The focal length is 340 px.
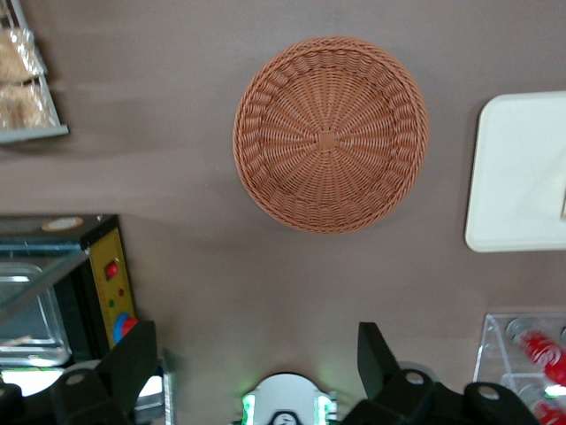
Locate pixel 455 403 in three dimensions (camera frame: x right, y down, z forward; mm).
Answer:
(50, 54, 100)

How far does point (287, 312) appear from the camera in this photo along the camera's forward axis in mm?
682

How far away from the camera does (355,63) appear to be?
50.2cm

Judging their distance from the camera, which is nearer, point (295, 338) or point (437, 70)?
point (437, 70)

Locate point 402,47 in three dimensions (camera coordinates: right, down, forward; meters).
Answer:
(0.179, -0.259, 0.521)

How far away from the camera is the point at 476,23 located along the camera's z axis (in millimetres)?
507

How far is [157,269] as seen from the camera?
66.2 centimetres

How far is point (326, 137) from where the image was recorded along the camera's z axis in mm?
556

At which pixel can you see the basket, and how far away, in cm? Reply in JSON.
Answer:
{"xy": [331, 135], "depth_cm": 55.4}

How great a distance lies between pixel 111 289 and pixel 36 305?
0.120 meters

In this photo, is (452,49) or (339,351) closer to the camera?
(452,49)

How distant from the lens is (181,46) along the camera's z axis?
0.534 metres

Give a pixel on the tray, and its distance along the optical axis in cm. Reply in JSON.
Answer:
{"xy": [517, 173], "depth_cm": 57.3}

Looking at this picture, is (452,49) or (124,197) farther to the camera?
(124,197)

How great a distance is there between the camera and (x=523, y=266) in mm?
630

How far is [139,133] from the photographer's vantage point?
580mm

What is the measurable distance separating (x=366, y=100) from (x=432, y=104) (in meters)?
0.110

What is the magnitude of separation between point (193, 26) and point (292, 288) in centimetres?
47.8

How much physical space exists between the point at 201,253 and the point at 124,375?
53.9 cm
